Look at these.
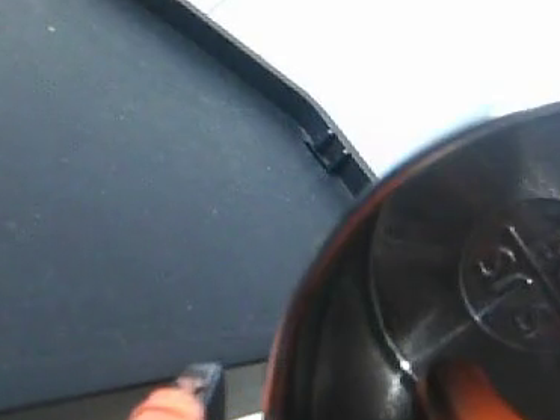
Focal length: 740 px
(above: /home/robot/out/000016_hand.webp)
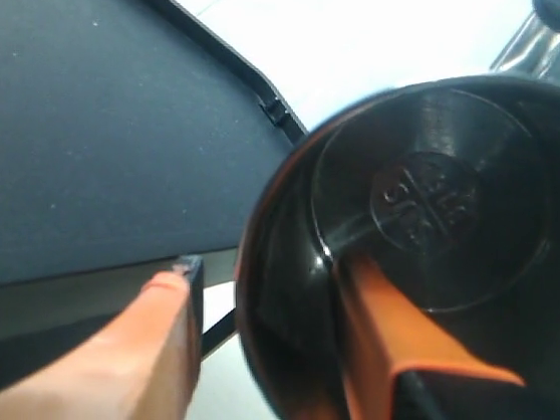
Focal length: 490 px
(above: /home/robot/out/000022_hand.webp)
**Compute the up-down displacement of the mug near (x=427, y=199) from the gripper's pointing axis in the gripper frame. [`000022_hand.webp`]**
1.7 centimetres up

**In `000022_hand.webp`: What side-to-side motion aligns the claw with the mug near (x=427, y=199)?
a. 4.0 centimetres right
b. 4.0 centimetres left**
a

